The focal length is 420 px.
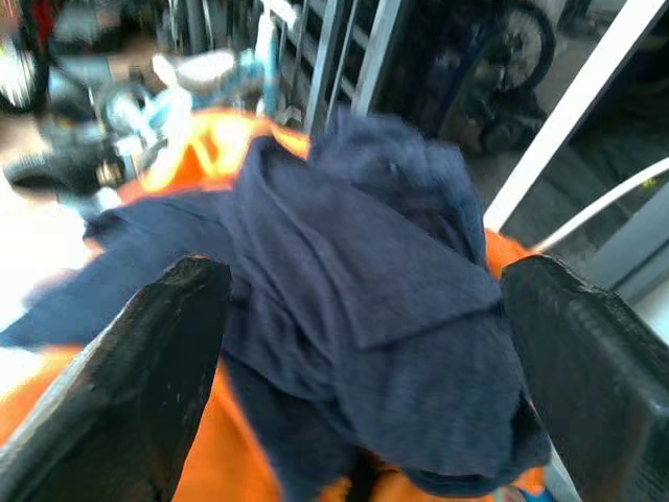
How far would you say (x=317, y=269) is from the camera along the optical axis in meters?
0.16

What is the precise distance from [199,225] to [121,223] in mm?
40

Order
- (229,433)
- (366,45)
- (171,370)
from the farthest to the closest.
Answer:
(366,45)
(229,433)
(171,370)

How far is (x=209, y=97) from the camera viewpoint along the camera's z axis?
1094mm

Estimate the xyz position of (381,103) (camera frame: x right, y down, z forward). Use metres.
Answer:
(0.108, -0.339, 1.029)

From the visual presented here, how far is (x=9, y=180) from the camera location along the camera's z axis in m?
1.00

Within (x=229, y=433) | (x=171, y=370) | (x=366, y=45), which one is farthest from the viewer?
(x=366, y=45)

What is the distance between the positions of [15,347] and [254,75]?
1115 mm

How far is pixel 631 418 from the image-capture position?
0.200ft

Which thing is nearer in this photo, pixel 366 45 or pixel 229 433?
pixel 229 433

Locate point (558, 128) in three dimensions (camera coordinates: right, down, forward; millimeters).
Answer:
(433, -224, 827)

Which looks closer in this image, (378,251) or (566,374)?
(566,374)

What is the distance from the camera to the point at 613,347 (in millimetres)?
65

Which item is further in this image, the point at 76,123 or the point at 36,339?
the point at 76,123

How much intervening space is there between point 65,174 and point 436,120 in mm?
901

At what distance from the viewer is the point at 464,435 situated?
5.36 inches

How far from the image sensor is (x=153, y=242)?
0.594ft

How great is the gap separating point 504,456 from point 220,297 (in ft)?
0.35

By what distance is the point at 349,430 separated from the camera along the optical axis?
0.14 metres

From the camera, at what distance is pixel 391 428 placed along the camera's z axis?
0.14 metres

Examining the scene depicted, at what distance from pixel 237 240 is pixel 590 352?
0.443 ft

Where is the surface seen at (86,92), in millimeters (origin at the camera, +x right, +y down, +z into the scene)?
(-710, -427, 1202)

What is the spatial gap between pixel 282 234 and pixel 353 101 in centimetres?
96.3
